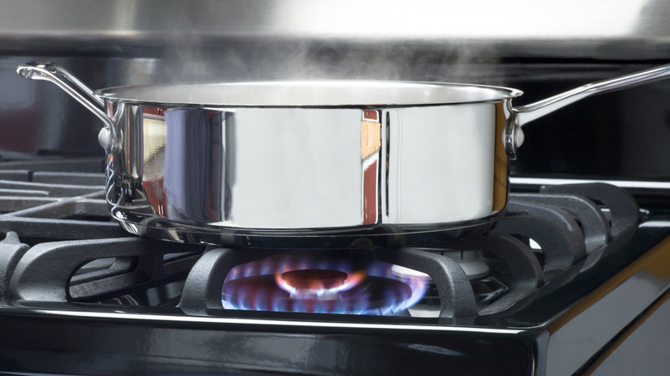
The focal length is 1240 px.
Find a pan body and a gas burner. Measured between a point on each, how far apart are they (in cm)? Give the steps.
Pan body: pixel (307, 174), depth ≈ 78.6 cm
Gas burner: pixel (321, 285), depth ≈ 85.4 cm
Gap in the image plane ≈ 7.6 cm
Depth gap = 85.4 − 78.6 = 6.8 cm
Straight-line distance = √(gap in the image plane² + depth gap²) = √(7.6² + 6.8²) = 10.2 cm
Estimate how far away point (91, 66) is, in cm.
124.0
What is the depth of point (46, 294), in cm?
78.9
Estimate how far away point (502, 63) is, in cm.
113.4
